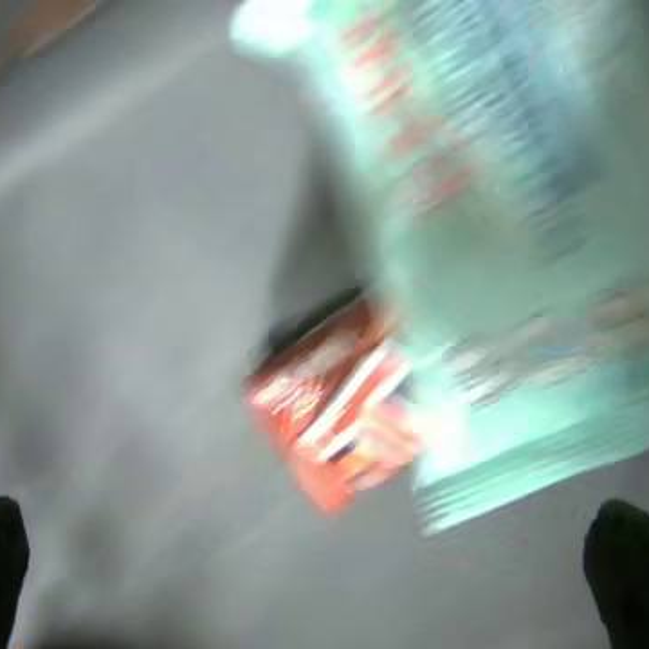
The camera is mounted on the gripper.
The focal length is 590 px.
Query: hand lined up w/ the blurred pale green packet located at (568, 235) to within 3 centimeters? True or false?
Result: false
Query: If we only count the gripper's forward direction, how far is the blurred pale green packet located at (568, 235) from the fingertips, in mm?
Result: About 41 millimeters along the axis.
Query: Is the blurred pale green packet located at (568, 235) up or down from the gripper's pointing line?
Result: Shift up.
